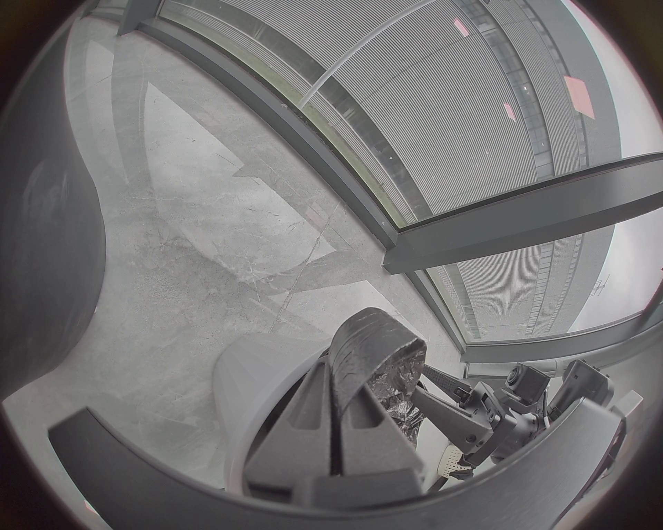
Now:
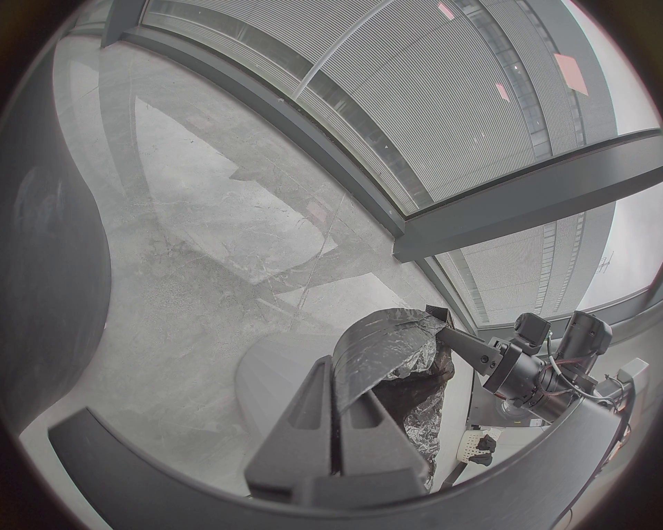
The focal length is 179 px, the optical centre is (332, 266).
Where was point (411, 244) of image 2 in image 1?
[402, 256]
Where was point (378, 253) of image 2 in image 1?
[367, 263]
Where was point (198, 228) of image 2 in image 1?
[191, 226]
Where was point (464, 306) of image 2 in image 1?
[453, 322]
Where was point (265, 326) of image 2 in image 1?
[246, 325]
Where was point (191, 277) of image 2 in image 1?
[180, 271]
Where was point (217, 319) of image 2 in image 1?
[201, 314]
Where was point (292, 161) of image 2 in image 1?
[289, 167]
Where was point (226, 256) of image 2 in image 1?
[215, 255]
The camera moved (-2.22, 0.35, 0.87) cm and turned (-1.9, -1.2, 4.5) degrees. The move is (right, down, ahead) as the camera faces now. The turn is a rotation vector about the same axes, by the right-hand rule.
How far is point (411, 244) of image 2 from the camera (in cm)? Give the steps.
Match in image 1: (402, 256)
Lens distortion: small
Without the rotation = (402, 256) rotated by (1.9, 1.2, -4.5) degrees = (405, 244)
Disparity in x = 405 - 411 = -6 px, too small to triangulate
Estimated depth: about 57.9 cm
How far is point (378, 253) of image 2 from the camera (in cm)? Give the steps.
Match in image 1: (367, 263)
Lens distortion: small
Without the rotation = (367, 263) rotated by (1.9, 1.2, -4.5) degrees = (370, 254)
Disparity in x = 370 - 378 = -8 px, too small to triangulate
Estimated depth: about 57.0 cm
